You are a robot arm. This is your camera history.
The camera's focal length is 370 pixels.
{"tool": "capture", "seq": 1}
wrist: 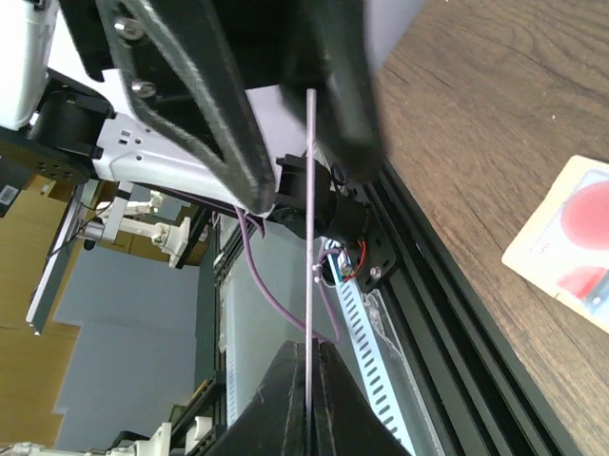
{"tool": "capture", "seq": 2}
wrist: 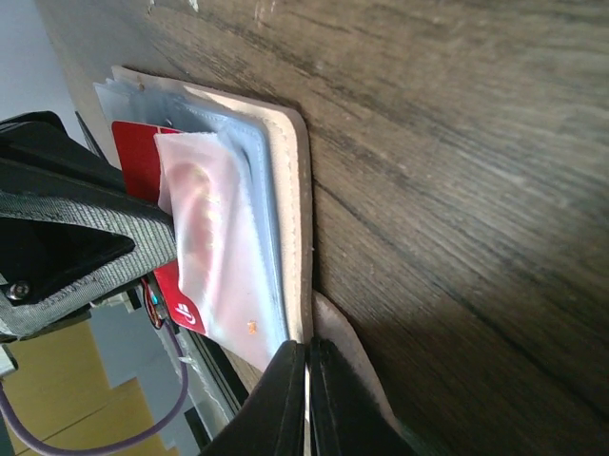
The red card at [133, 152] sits 11.1 cm from the camera.
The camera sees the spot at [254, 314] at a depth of 10.6 cm.
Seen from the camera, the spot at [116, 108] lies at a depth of 16.4 cm.
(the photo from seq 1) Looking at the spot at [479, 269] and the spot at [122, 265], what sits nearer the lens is the spot at [479, 269].
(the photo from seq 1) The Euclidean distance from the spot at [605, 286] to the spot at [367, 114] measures 25.6 cm.
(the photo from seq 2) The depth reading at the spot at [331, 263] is 7.9 cm.
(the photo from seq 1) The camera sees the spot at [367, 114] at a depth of 10.0 cm.
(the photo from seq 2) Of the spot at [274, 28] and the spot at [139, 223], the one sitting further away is the spot at [139, 223].
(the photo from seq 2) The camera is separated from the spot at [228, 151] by 8.4 cm.
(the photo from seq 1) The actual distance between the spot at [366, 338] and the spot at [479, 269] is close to 16.1 cm.
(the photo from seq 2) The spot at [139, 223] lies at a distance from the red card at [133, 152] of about 2.2 cm.
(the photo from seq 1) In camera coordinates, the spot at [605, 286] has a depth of 25.4 cm.
